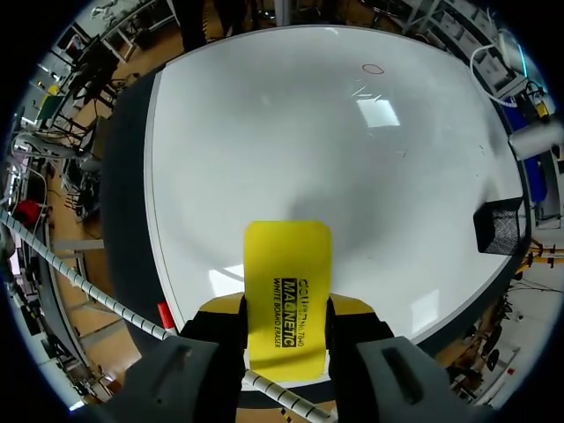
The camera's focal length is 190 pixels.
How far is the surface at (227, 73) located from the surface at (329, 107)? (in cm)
16.1
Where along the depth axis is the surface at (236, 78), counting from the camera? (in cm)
20.6
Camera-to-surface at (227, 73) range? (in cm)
20.7
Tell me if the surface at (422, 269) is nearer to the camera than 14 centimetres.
no
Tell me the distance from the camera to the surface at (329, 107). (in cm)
20.0
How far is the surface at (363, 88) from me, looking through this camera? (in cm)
20.1
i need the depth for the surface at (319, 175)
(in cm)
19.5
